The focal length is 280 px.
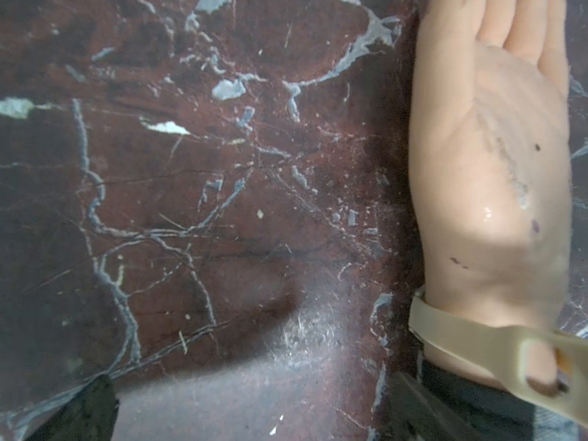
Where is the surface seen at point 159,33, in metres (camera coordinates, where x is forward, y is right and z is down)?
(0.097, -0.049, -0.064)

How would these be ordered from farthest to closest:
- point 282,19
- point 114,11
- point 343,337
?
point 343,337, point 282,19, point 114,11

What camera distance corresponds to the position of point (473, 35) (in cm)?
10.5

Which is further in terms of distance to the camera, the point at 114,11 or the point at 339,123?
the point at 339,123

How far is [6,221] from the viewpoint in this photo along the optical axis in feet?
0.266

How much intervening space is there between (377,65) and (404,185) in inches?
2.10

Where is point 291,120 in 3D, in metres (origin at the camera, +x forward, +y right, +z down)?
(0.121, -0.002, -0.039)

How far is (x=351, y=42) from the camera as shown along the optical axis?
0.129 meters

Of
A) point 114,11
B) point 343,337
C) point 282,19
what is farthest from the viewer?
point 343,337

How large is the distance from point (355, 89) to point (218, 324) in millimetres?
113

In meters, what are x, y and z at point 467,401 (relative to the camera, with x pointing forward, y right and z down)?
(0.115, 0.063, 0.063)

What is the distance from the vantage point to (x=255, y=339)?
12.1 centimetres

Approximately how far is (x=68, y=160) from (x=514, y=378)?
162mm

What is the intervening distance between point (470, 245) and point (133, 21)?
5.48 inches

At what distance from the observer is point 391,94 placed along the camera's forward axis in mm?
140

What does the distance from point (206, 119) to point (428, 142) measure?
0.079 m

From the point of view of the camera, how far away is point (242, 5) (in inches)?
4.29

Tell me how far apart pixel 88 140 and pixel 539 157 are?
0.163 meters

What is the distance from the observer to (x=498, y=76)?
0.393ft

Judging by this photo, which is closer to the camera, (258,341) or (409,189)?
(258,341)

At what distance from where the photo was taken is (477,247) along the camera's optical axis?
10.7cm

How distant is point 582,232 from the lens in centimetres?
20.3
